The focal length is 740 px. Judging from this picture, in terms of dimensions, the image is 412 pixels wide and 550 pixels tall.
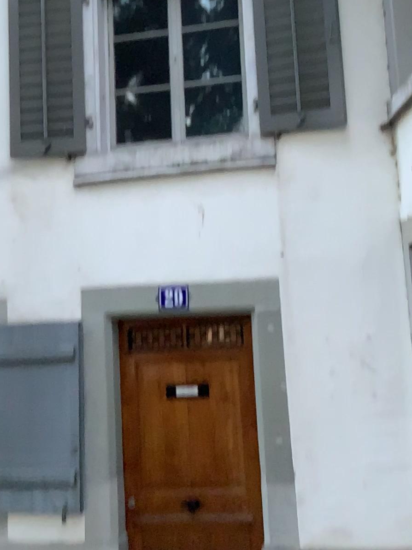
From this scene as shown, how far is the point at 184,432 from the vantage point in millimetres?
5027

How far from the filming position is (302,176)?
476 cm

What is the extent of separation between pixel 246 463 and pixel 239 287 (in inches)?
44.5

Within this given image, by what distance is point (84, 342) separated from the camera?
16.5ft

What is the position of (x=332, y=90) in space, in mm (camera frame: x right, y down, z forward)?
(825, -1196, 4733)

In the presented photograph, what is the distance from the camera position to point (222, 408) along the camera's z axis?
501cm

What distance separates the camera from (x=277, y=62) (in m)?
4.80

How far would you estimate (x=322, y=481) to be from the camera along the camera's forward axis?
466cm

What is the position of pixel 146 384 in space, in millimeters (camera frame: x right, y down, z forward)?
(-403, 729, 5072)

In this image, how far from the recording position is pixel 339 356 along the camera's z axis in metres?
4.69

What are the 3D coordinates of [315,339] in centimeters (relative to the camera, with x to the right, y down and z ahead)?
(68, 40, 471)

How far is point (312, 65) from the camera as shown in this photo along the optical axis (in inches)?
187

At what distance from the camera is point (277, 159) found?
480 cm

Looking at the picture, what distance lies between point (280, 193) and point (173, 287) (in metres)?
0.93
